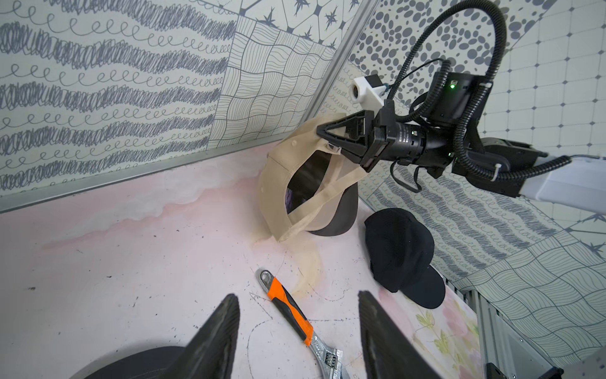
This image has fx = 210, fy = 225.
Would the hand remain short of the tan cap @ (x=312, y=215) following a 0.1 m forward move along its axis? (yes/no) Yes.
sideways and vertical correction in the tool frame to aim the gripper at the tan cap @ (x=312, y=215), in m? 0.023 m to the right, then 0.118 m down.
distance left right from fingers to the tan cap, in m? 0.023 m to the right.
